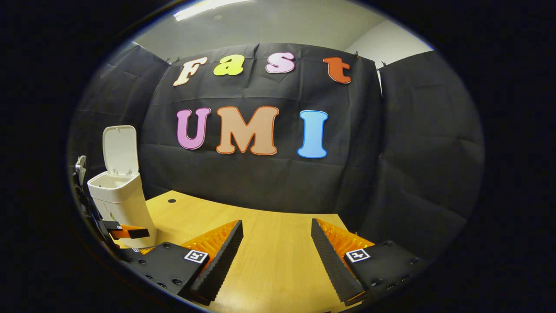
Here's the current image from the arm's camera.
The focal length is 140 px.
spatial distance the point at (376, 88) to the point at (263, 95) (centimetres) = 74.8
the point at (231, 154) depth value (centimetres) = 76.1
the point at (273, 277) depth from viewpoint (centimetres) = 29.5
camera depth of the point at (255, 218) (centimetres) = 64.9
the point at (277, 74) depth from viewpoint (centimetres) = 69.8
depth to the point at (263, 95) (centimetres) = 70.6
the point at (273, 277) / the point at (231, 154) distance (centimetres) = 68.4
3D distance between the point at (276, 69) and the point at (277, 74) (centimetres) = 5.0
